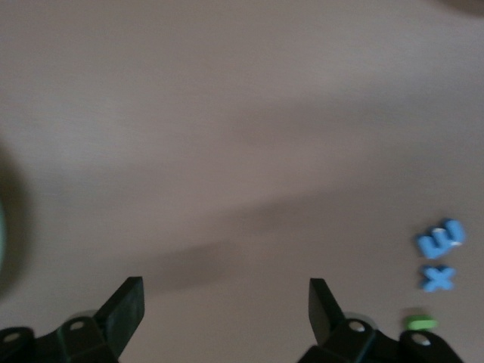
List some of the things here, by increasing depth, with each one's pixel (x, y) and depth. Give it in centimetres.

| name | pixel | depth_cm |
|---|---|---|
| blue letter X | [439, 277] | 26.6 |
| green plastic piece | [420, 322] | 27.4 |

